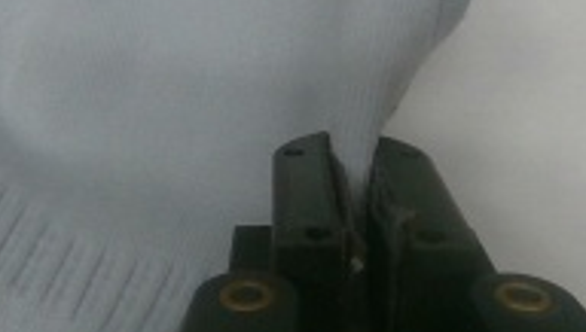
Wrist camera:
| distance camera to pixel (285, 202) | 8.7 cm |
| est. distance pixel (285, 202) to pixel (413, 181) | 1.8 cm |
| measured depth of pixel (413, 181) | 9.2 cm |
| pixel (7, 147) depth value | 14.7 cm |
| relative depth pixel (508, 226) wrt pixel (431, 257) | 8.0 cm |
| pixel (376, 108) z distance from camera | 11.3 cm |
| sensor-to-pixel (264, 92) distance | 13.9 cm |
| straight-line distance pixel (376, 108) to pixel (431, 257) | 4.2 cm |
